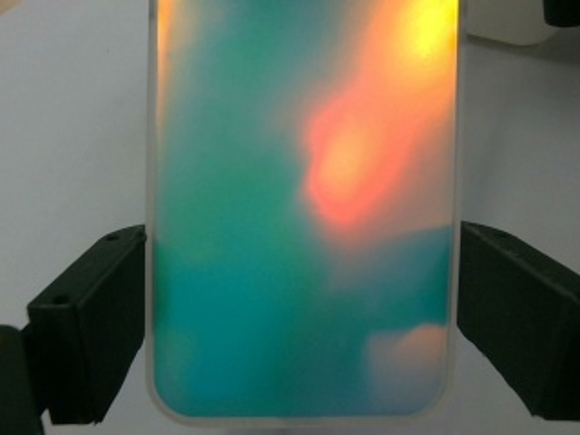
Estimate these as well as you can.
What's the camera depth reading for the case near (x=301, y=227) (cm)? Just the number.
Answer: 9.1
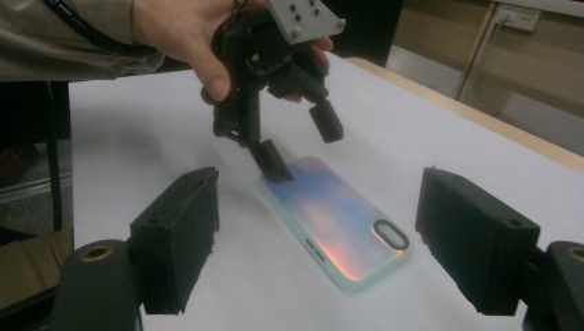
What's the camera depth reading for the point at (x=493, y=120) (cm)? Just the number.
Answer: 49.9
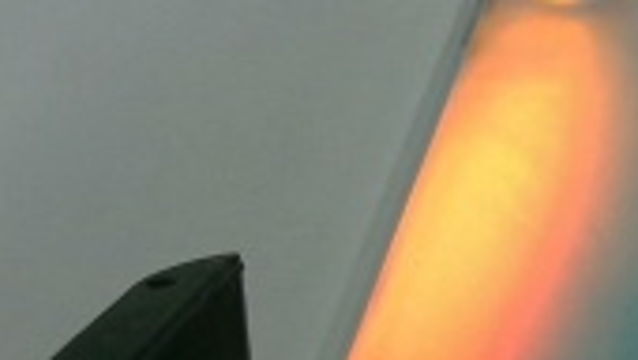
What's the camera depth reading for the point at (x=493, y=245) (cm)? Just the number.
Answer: 14.4
